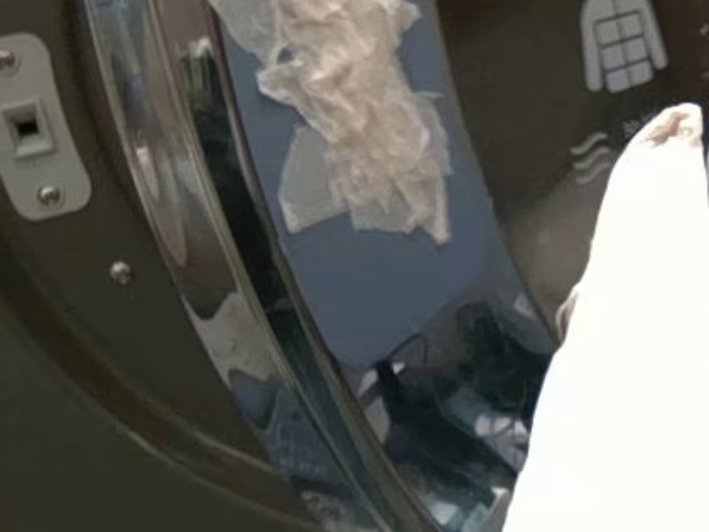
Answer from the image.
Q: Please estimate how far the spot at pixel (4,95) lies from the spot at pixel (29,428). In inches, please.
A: 6.0 inches
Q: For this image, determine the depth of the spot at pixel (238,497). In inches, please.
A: 22.7 inches
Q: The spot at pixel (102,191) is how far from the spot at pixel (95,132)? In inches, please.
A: 1.1 inches
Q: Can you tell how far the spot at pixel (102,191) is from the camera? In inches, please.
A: 22.0 inches
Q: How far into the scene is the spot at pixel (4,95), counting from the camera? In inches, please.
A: 21.5 inches
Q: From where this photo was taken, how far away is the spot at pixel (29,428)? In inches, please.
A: 22.2 inches
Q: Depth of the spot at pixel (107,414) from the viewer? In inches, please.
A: 22.3 inches
